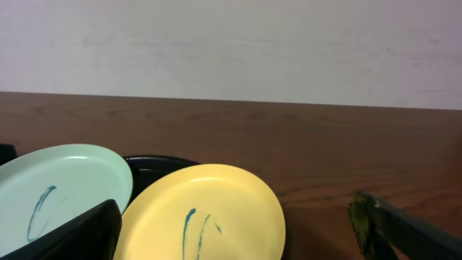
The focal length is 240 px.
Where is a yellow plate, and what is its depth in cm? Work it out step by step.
Pixel: (206, 216)
Edge pixels: (125, 212), (281, 212)
Span in the image = 281 - 125 = 156 px
Real span ≈ 17.8 cm
Distance from the camera = focal length × real span / span in the image = 240 × 17.8 / 156 = 27.4 cm
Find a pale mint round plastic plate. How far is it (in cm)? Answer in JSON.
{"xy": [60, 180], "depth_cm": 31.8}
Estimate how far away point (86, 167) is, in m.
0.34
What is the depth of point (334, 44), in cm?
53.1
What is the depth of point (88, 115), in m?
0.55
